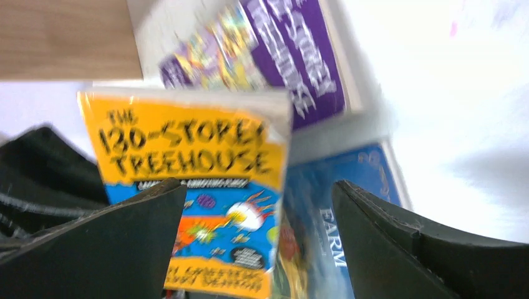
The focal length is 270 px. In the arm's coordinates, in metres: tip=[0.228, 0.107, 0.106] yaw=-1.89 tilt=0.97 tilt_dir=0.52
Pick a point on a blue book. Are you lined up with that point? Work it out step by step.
Blue book: at (362, 166)
Going straight down, the gripper lands at: (352, 147)
Gap right in the image ≈ 0.010 m
Gap up in the image ≈ -0.012 m
Image right, in the arm's axes = (cos(yaw), sin(yaw)) = (cos(-1.89), sin(-1.89)) = (-0.314, -0.949)
Image up, in the arm's axes = (-sin(yaw), cos(yaw)) = (0.949, -0.314)
Move = gap right × image right + gap up × image up = 0.010 × (-0.314, -0.949) + (-0.012) × (0.949, -0.314) = (-0.015, -0.006) m
Target = tip + move = (0.228, 0.107) + (-0.015, -0.006) = (0.213, 0.101) m
Length of the move = √((-0.015)² + (-0.006)²) = 0.016 m
Lined up (within 0.02 m)? 0.016 < 0.02, so yes
